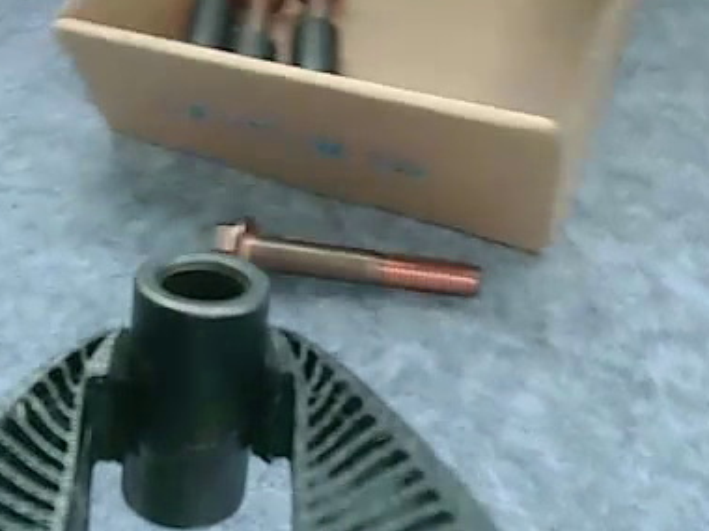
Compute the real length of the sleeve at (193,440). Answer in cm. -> Approximately 3.6 centimetres
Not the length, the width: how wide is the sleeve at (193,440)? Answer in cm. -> Approximately 2.1 centimetres
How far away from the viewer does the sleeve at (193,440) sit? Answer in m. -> Approximately 0.109 metres
